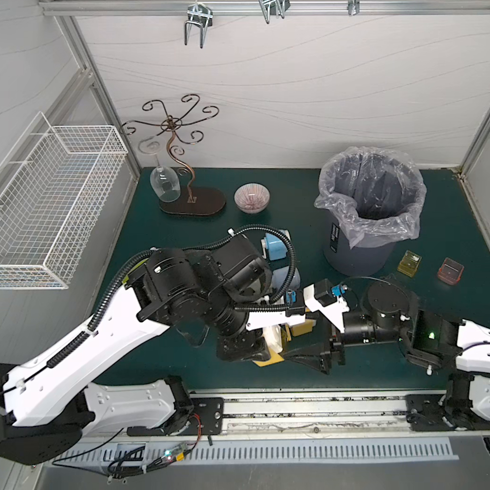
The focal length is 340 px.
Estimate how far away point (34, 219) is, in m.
0.702
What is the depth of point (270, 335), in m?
0.556
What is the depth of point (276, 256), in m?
0.989
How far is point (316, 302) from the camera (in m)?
0.544
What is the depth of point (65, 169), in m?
0.801
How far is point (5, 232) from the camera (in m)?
0.648
